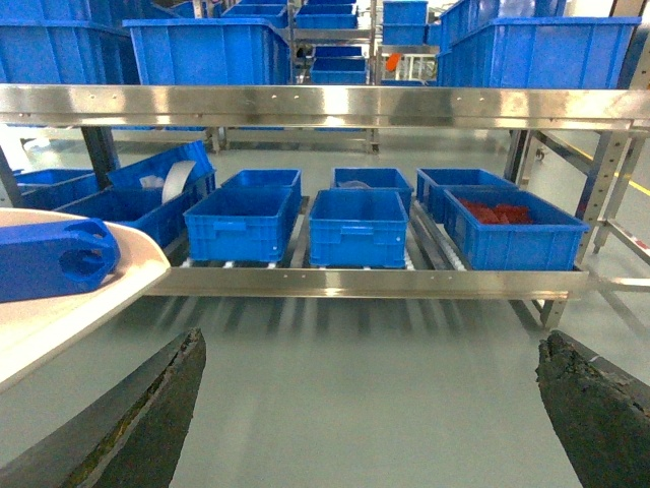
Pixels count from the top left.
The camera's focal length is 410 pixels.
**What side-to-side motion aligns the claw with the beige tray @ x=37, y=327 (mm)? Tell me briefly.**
For the beige tray @ x=37, y=327: 199 mm left.

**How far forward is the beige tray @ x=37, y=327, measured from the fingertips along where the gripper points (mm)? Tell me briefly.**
It's 118 mm.

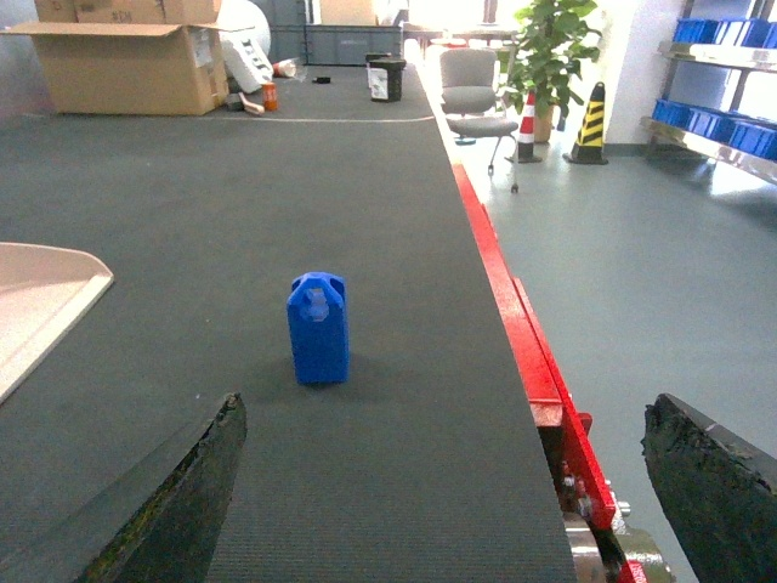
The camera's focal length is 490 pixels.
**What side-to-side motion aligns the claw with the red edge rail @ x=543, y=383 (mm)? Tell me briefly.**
For the red edge rail @ x=543, y=383: 118 mm right.

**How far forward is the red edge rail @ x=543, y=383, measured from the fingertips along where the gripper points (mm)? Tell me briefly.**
It's 267 mm.

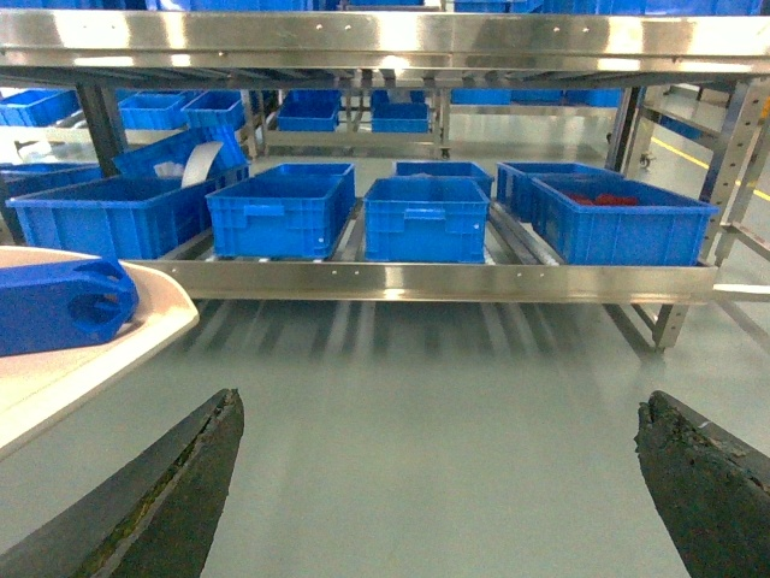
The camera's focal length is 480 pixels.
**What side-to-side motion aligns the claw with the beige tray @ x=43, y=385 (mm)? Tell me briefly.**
For the beige tray @ x=43, y=385: 203 mm left.

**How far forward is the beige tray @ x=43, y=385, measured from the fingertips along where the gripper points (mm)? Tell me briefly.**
It's 123 mm.

